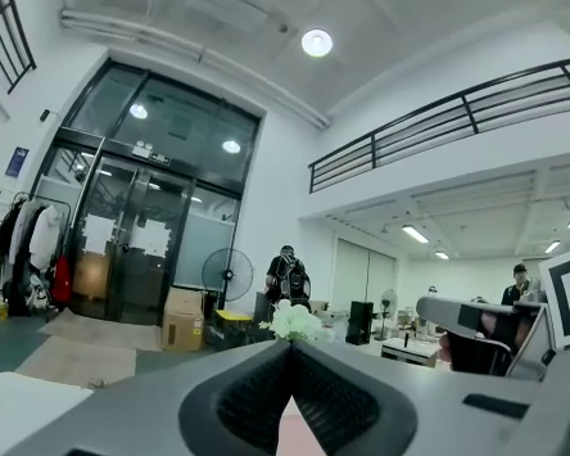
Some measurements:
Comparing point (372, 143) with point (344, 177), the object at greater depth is point (344, 177).
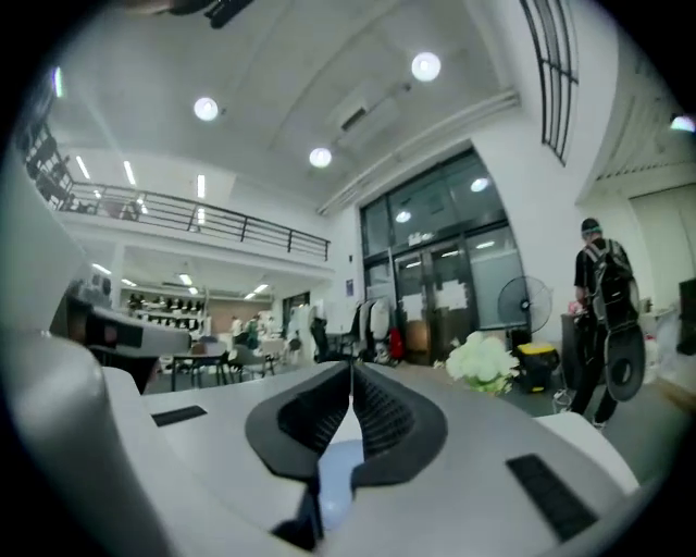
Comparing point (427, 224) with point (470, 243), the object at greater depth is point (427, 224).
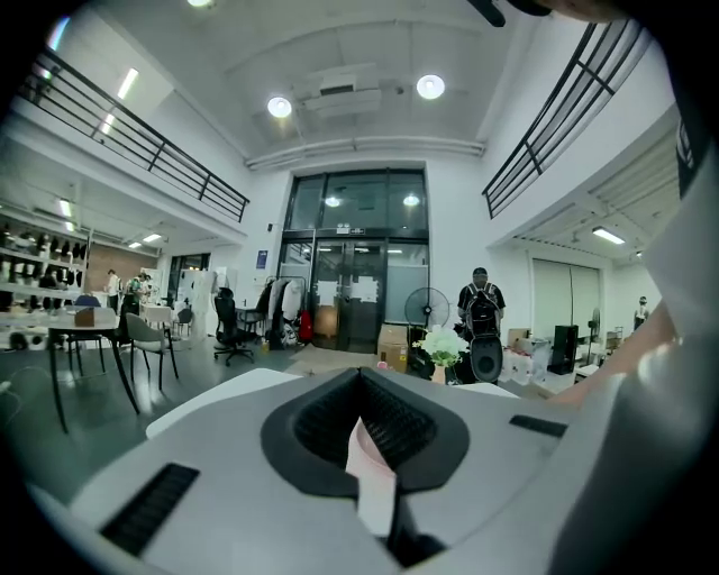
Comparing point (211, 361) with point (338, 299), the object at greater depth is point (338, 299).
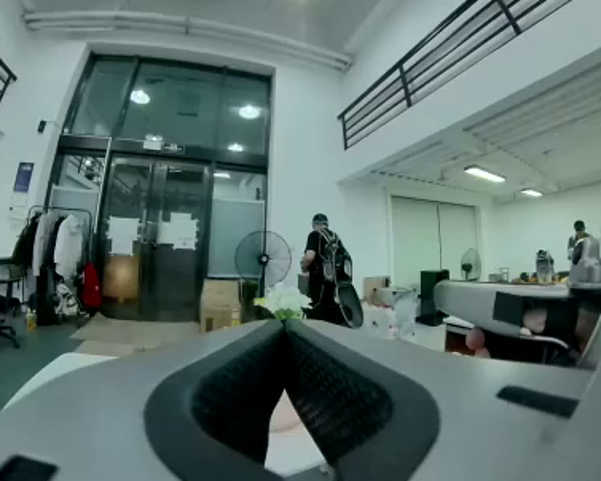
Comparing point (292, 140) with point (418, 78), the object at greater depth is point (292, 140).
